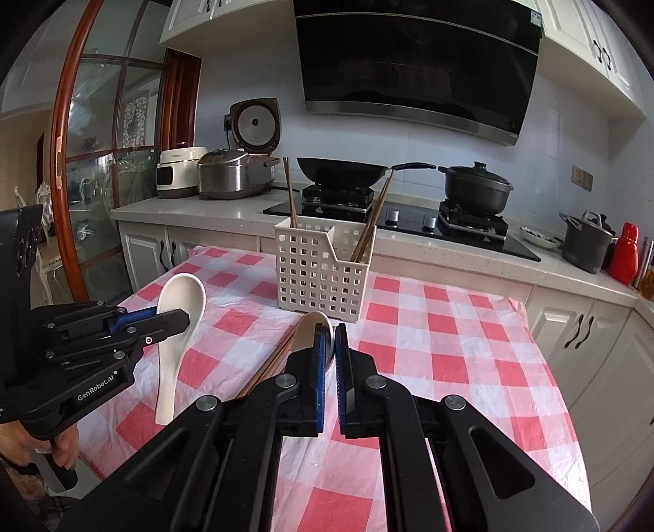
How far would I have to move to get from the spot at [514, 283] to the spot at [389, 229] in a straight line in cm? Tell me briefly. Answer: Best guess: 35.8 cm.
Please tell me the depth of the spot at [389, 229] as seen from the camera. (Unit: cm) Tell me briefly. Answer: Somewhere near 60.9 cm.
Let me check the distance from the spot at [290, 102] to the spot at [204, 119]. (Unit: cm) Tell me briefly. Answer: approx 55.2 cm
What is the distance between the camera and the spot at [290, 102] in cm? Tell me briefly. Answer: 100.0 cm or so.
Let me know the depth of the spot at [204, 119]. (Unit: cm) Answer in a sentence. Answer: The depth is 113.3 cm.
